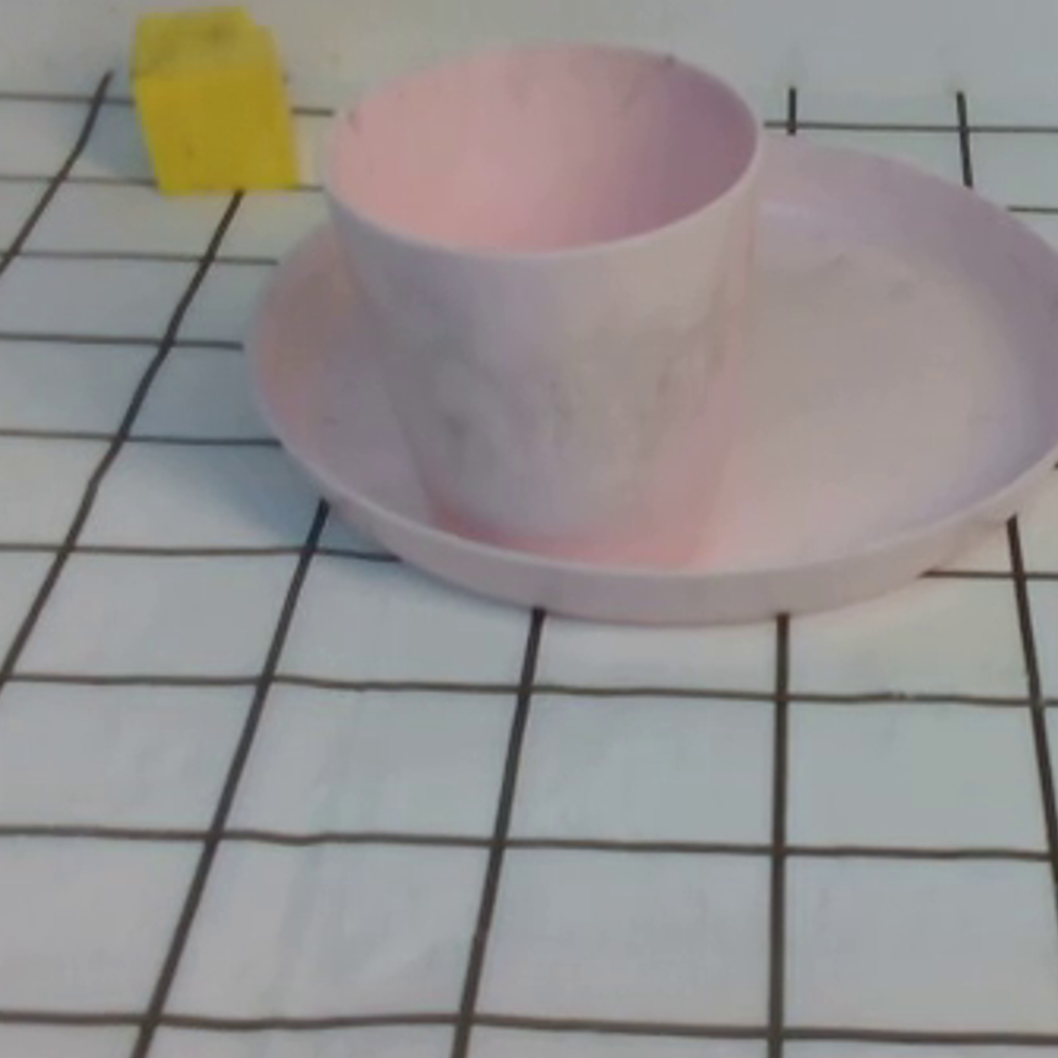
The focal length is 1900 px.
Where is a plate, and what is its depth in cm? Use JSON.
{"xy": [920, 377], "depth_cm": 47.4}
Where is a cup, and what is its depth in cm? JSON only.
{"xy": [541, 203], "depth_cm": 42.6}
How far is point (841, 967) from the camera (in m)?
0.345
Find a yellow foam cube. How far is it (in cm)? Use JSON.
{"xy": [203, 64], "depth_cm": 51.1}
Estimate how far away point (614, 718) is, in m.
0.387
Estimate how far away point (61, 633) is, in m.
0.400
